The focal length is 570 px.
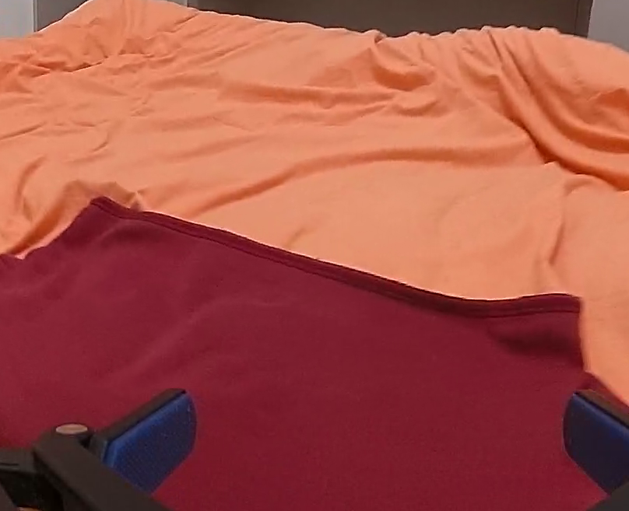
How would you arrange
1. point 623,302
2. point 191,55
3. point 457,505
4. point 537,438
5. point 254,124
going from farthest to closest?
point 191,55, point 254,124, point 623,302, point 537,438, point 457,505

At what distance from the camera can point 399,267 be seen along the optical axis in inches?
17.60

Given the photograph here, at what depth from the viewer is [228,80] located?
988mm

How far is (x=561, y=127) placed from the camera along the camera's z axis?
74.7cm

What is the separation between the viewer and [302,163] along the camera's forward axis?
647mm

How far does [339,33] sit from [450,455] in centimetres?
96.9

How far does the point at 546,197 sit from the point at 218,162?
1.194 feet

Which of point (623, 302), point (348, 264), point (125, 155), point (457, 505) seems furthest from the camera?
point (125, 155)

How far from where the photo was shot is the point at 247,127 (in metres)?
0.81

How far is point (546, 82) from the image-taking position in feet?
2.52

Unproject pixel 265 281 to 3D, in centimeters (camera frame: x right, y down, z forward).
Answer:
(-3.3, 1.8, 38.9)

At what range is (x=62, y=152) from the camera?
2.310 feet

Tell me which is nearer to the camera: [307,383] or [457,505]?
[457,505]

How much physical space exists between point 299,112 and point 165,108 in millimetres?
227

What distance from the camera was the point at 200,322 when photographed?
0.34 m

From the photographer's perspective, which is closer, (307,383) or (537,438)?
(537,438)

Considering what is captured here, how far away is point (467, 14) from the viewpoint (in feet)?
5.78

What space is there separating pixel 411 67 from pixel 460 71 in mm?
78

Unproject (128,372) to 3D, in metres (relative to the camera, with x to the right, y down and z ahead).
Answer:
(-0.099, 0.061, 0.290)

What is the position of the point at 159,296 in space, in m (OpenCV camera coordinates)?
(-0.103, 0.027, 0.373)

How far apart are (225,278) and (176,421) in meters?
0.28

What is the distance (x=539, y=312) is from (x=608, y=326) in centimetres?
7.5

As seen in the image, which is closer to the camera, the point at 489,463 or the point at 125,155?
the point at 489,463
